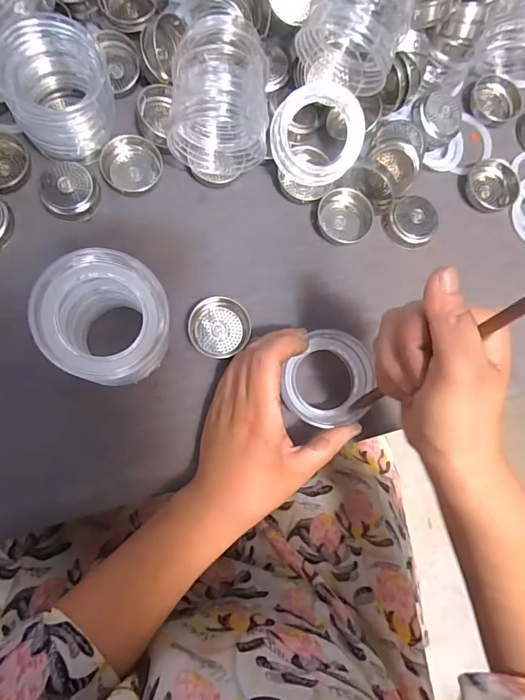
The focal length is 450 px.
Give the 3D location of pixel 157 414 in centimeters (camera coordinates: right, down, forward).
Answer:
(-7.6, 4.7, 32.3)

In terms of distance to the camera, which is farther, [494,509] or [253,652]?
[253,652]

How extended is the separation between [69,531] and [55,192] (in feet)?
1.022

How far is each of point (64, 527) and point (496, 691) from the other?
1.224 ft

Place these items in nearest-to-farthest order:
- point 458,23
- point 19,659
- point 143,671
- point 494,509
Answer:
point 494,509 → point 19,659 → point 143,671 → point 458,23

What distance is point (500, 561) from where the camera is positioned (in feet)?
0.749

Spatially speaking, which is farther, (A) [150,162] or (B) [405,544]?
(B) [405,544]

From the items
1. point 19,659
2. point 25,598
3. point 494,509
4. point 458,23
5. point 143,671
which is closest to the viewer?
point 494,509

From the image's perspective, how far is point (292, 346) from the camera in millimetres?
287

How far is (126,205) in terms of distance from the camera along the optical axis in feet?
1.141

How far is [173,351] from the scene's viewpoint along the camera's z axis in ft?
1.092

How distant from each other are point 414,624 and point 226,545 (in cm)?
23.0

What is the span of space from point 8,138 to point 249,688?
395 millimetres

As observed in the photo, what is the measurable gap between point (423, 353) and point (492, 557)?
0.368 ft

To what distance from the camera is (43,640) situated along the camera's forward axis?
0.845ft

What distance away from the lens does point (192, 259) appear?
34.7 centimetres

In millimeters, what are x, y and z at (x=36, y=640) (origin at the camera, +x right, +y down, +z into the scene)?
(-130, 168, 258)

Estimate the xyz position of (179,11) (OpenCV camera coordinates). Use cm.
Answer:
(-6.6, -27.2, 35.9)

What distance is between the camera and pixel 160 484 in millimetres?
314

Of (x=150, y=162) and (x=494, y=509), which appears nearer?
(x=494, y=509)

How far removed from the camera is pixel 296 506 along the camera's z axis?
1.460 ft

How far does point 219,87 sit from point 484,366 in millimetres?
246

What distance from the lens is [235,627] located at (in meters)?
0.305
